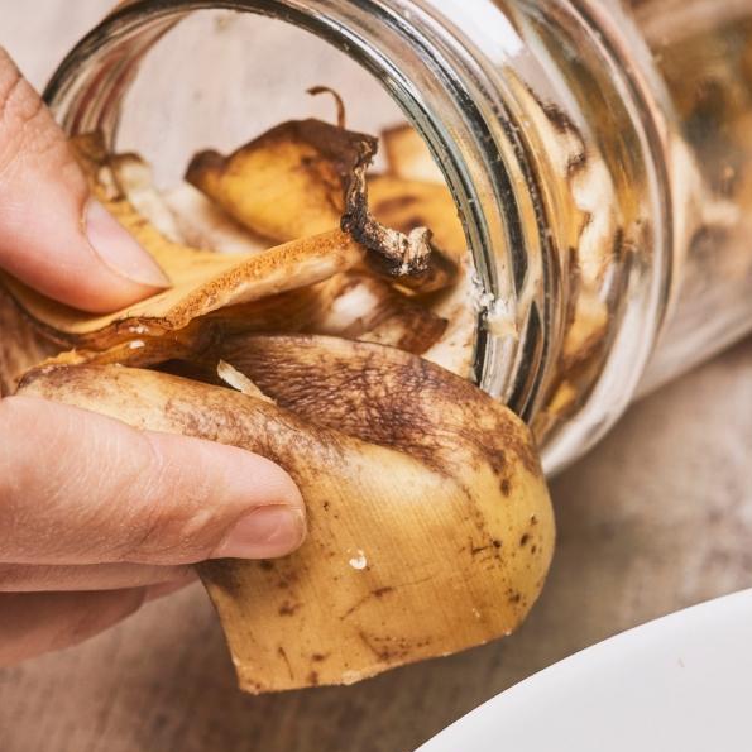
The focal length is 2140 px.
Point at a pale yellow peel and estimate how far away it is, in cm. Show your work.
Location: (364, 496)
Edge pixels: (42, 372), (528, 604)
Apparent size = sqrt((528 - 42)^2 + (604 - 372)^2) = 539 px
True size: about 7.2 cm
Distance = focal length * true size / apparent size = 2140 * 7.2 / 539 = 28.6 cm
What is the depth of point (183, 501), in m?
0.269
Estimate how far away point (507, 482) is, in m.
0.286
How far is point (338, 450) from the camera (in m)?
0.281
